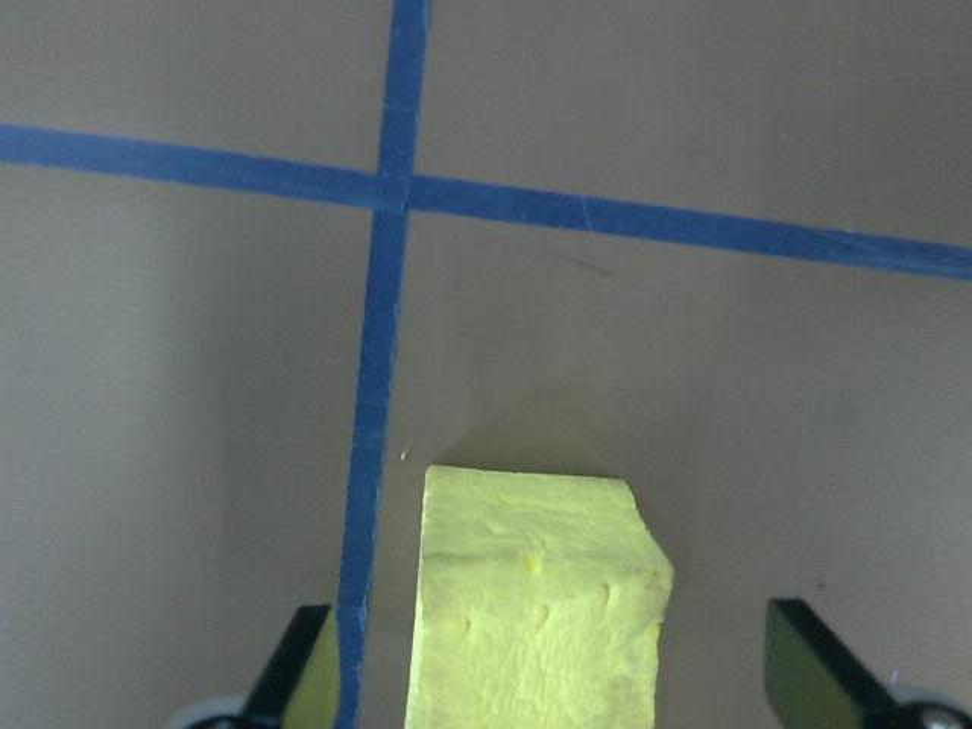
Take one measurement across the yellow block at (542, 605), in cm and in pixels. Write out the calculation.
Real size ≈ 5.8 cm
Opposite edges: (418, 596), (662, 615)
Size in pixels = √((662 - 418)² + (615 - 596)²) = 245 px
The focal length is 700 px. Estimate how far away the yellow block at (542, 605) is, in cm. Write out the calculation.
Distance from the camera = focal length · real size / size in pixels = 700 · 5.8 / 245 = 16.6 cm
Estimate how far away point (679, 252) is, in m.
0.21
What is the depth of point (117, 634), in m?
0.22
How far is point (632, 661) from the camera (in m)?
0.16
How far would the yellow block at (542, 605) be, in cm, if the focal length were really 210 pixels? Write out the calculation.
Distance from the camera = focal length · real size / size in pixels = 210 · 5.8 / 245 = 5.0 cm
